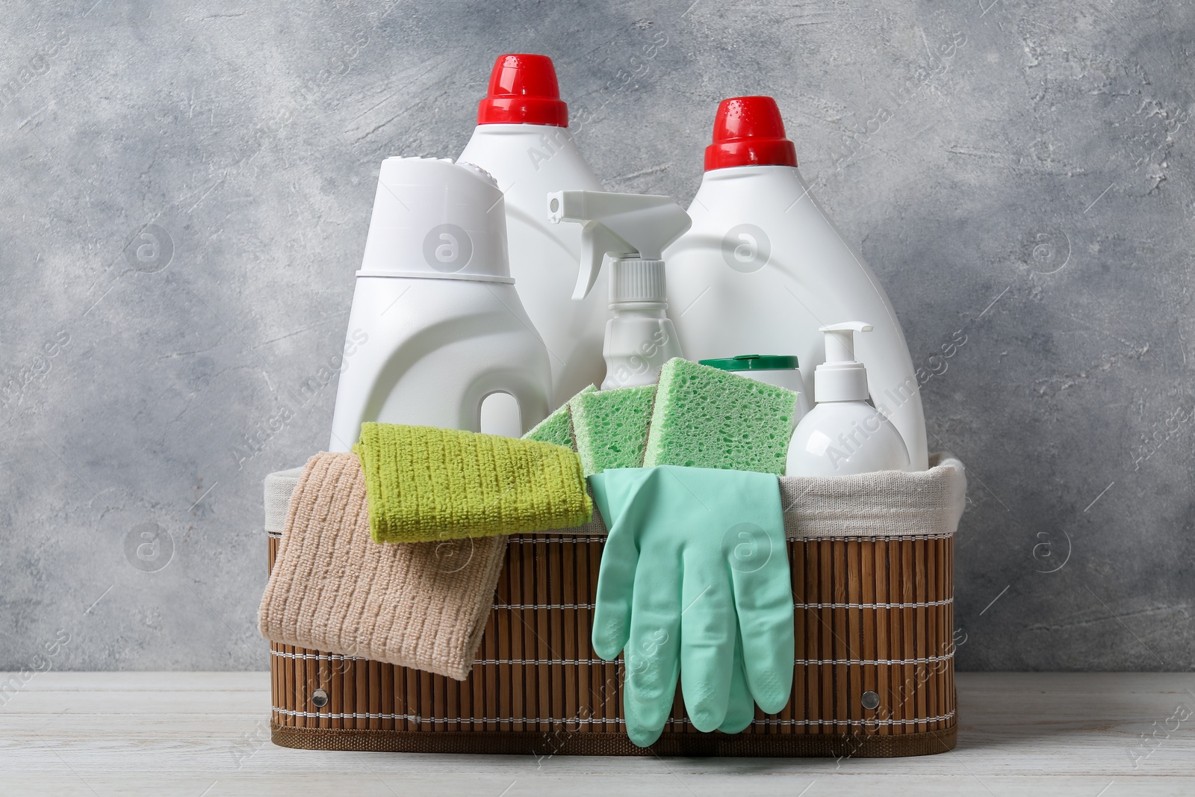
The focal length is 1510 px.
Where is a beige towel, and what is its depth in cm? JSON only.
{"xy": [373, 582], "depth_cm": 86.7}
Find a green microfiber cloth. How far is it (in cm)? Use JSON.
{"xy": [465, 483], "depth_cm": 84.7}
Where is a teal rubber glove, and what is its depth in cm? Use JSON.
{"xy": [694, 594], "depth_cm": 86.3}
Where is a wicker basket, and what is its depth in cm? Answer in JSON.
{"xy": [579, 691], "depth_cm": 89.8}
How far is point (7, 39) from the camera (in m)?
1.225
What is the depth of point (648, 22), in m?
1.206
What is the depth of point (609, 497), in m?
0.878
